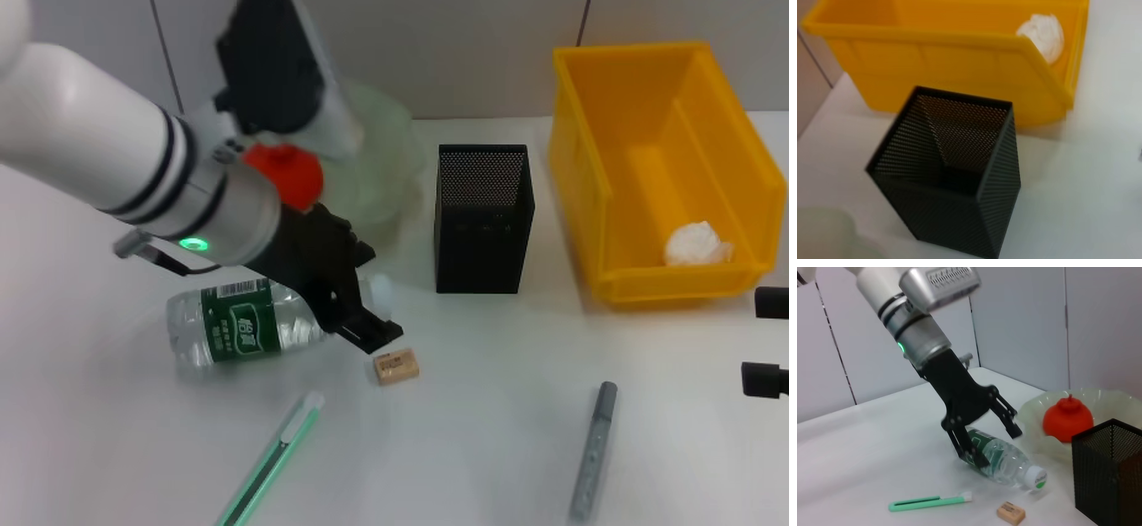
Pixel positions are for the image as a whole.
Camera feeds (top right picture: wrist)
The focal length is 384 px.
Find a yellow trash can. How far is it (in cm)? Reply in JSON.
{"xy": [955, 57], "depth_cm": 30.2}
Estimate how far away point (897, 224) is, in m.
0.33
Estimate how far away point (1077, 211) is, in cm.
31.3
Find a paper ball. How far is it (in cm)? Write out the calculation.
Location: (1041, 35)
Endpoints: (1029, 19), (1062, 49)
Span in pixels = √((1062 - 1029)² + (49 - 19)²) = 45 px
True span ≈ 4.3 cm
Distance = focal length × true span / span in pixels = 384 × 4.3 / 45 = 36.7 cm
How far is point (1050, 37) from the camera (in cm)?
36.7
